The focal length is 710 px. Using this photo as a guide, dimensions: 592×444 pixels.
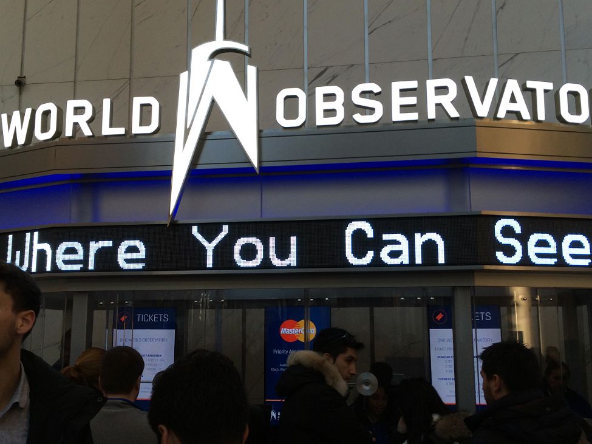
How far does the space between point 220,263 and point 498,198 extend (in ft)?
9.20

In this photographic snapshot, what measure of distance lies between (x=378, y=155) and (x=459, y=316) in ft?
5.63

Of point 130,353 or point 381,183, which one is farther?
point 381,183

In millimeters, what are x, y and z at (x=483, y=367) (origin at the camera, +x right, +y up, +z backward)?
(794, -617, -3014)

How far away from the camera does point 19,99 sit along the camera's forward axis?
11.3m

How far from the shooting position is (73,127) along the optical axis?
7469mm

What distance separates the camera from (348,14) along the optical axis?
10.6 meters

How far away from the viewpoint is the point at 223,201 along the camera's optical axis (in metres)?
7.35

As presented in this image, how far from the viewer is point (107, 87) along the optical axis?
1108cm

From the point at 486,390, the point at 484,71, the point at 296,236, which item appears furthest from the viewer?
the point at 484,71

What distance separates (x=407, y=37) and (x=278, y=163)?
175 inches

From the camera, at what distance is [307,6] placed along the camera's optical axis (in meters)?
10.7

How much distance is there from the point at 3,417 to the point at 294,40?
365 inches

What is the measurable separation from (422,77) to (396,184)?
144 inches

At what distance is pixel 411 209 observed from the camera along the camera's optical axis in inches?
280

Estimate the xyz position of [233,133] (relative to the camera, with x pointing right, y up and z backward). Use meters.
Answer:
(-0.63, 0.89, -7.12)

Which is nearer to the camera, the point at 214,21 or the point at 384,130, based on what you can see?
the point at 384,130

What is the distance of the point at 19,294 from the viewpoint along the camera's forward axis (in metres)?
2.18

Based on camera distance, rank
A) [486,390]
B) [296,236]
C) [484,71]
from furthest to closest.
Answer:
[484,71] → [296,236] → [486,390]

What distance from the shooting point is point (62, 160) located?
724 centimetres

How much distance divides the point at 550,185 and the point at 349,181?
202 cm

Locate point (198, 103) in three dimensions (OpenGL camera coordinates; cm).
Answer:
(-101, 123, -731)
